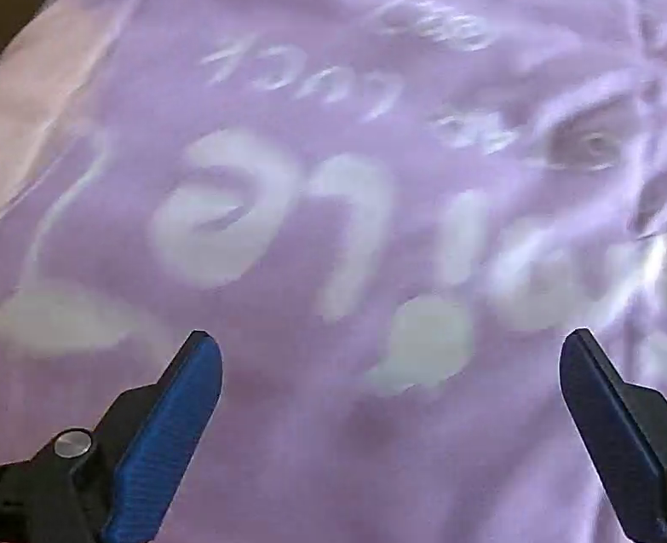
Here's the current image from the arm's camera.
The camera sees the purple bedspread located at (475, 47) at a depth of 22.2cm.
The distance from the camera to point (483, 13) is 23.0cm.
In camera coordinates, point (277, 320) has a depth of 18.3cm.
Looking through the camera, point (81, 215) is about 19.3cm away.
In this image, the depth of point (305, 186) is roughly 19.8cm.
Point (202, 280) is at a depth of 18.7cm.
